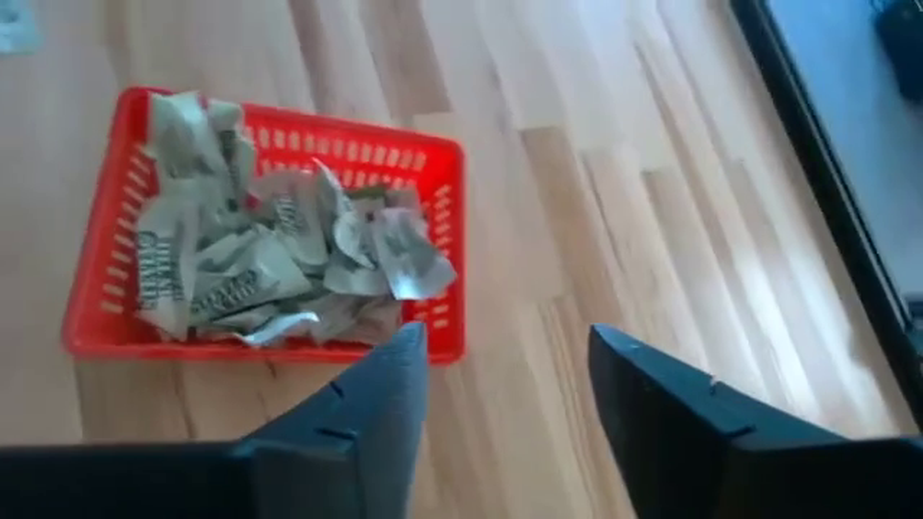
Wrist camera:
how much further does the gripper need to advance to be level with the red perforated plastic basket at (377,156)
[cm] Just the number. 16
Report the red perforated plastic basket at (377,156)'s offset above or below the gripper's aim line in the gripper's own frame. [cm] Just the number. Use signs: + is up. +2
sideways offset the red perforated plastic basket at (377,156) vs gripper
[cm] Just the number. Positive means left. +6
